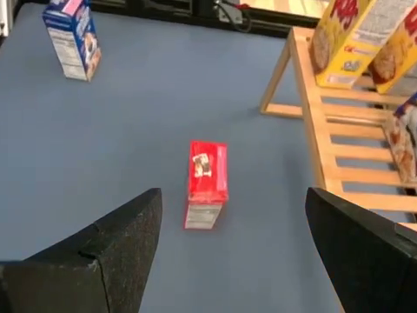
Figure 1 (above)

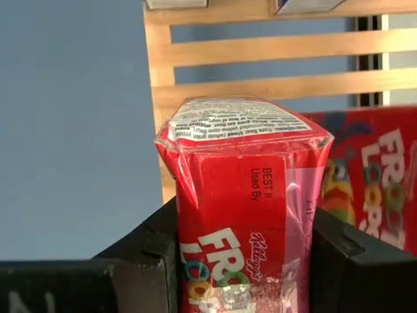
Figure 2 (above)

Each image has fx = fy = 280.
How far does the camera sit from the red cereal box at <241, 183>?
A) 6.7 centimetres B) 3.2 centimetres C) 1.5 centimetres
A) 6.7 centimetres
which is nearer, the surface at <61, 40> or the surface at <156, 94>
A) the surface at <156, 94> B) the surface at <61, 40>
A) the surface at <156, 94>
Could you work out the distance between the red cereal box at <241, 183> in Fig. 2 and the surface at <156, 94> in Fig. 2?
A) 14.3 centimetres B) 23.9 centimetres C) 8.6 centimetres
A) 14.3 centimetres
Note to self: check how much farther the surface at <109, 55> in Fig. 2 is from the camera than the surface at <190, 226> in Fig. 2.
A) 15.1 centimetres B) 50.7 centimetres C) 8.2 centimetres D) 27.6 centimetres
D) 27.6 centimetres
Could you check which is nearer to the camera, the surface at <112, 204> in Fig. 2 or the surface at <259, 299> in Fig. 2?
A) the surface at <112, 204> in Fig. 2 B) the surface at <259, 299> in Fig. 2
B) the surface at <259, 299> in Fig. 2
